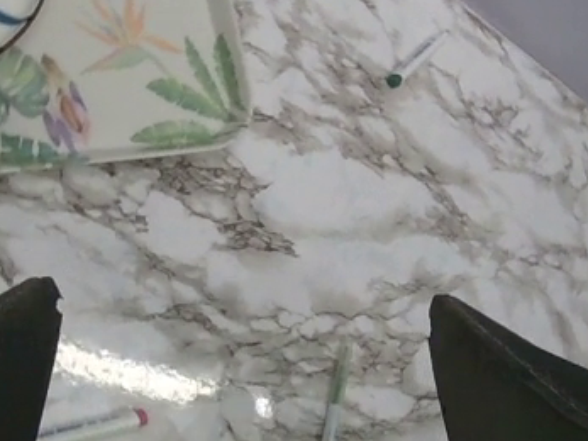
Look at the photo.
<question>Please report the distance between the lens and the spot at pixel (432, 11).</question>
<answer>66.1 cm</answer>
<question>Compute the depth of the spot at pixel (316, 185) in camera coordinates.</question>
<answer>52.8 cm</answer>
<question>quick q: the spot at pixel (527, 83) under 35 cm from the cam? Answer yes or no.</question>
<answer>no</answer>
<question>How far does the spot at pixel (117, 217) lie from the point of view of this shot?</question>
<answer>42.3 cm</answer>
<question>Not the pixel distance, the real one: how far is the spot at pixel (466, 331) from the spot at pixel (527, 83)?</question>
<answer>67.7 cm</answer>
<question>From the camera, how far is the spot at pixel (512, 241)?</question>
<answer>66.9 cm</answer>
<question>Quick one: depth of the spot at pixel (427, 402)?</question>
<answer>55.8 cm</answer>
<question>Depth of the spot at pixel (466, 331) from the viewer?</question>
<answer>12.4 cm</answer>
